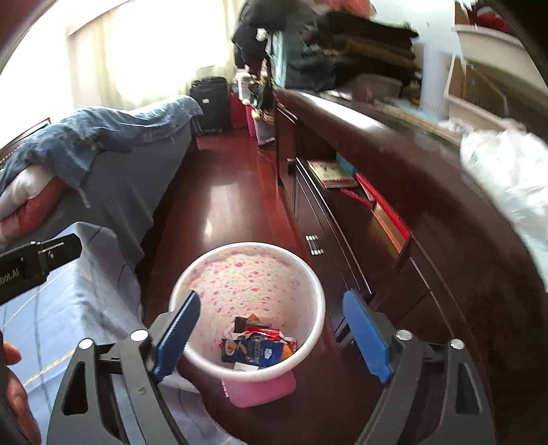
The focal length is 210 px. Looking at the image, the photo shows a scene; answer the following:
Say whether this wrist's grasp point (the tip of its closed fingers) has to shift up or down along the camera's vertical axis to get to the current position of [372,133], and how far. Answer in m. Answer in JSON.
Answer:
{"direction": "up", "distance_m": 0.184}

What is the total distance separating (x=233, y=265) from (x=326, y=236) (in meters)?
0.288

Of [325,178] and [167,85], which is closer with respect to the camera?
[325,178]

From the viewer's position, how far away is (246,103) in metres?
1.836

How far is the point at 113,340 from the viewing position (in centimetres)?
20.9

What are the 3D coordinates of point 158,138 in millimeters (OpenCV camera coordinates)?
(-587, -507, 898)

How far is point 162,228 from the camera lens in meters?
1.057

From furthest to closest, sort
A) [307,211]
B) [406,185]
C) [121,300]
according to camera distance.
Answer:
[307,211], [121,300], [406,185]

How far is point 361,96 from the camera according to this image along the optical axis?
0.384 metres

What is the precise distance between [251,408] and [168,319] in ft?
1.914

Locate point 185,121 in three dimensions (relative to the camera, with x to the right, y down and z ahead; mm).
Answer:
(-643, -860, 1314)

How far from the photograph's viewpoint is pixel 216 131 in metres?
2.281

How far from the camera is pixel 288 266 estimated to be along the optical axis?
0.348 m

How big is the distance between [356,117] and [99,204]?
2.298ft

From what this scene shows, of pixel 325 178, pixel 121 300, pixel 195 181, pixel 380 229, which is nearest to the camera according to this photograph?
pixel 121 300

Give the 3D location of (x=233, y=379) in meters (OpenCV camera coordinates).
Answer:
(-0.044, 0.167, 0.200)

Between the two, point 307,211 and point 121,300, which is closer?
point 121,300

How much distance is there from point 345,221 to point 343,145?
196 mm

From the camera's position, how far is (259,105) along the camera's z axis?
52.36 inches

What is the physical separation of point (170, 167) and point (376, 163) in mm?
1178

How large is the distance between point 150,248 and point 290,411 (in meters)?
0.940

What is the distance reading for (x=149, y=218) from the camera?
820mm

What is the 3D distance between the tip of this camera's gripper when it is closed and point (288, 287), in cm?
26.1

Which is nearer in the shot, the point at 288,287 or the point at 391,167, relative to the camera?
the point at 391,167

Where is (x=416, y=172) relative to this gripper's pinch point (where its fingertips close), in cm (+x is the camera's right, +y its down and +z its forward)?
(16.1, -10.6, 5.5)

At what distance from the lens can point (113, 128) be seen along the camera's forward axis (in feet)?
1.638

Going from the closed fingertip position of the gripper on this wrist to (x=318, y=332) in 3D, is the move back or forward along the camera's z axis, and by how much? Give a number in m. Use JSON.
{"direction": "forward", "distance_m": 0.109}
